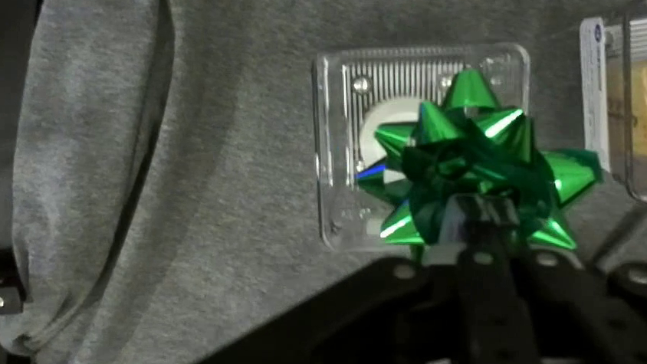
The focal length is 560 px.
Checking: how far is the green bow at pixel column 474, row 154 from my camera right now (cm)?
16.5cm
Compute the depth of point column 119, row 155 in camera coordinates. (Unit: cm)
32.9cm
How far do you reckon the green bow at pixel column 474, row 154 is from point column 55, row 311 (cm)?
29.6cm
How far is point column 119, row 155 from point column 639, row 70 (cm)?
28.3cm
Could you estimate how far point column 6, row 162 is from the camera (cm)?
36.1cm
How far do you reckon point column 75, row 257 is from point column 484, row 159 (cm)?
26.7cm
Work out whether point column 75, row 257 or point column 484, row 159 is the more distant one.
point column 75, row 257
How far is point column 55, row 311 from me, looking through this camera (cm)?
36.0cm
